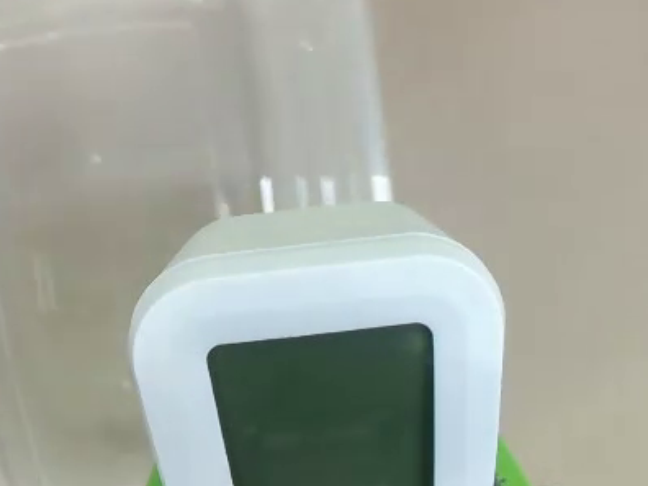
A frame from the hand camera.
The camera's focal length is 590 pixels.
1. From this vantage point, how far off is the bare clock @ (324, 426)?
Approximately 0.105 m.
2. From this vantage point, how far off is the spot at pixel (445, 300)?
Approximately 0.100 m.
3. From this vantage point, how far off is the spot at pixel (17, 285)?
Approximately 0.268 m.
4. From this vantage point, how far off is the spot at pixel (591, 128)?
Approximately 0.341 m.
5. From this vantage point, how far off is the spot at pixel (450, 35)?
Approximately 0.312 m.
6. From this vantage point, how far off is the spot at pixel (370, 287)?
Approximately 0.098 m.
